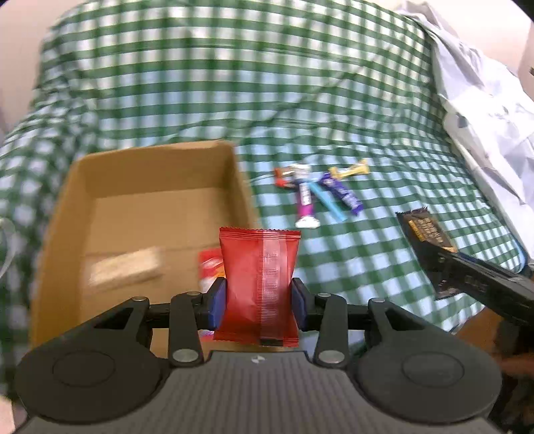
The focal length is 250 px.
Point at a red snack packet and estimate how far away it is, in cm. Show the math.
Position in the image: (260, 258)
Edge pixels: (256, 343), (261, 229)
Size in pixels = √((261 - 256)² + (343 - 229)²) = 114 px
True size ≈ 7.0 cm
Depth = focal length · true size / size in pixels = 250 · 7.0 / 114 = 15.4 cm
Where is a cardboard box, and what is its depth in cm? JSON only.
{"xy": [169, 198], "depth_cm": 42.3}
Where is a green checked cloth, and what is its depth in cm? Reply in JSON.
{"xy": [321, 83], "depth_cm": 54.9}
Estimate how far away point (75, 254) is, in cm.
29.6
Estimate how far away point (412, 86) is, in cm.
62.9
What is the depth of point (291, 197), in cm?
49.1
